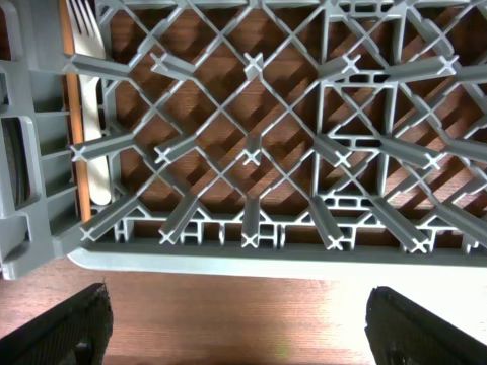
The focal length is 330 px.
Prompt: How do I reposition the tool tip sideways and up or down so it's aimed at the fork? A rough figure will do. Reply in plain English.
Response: The gripper is lined up with the fork once it moves 12 cm to the left and 7 cm up.

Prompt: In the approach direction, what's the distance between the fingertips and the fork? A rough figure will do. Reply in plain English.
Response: The axial distance from the jaws to the fork is 20 cm.

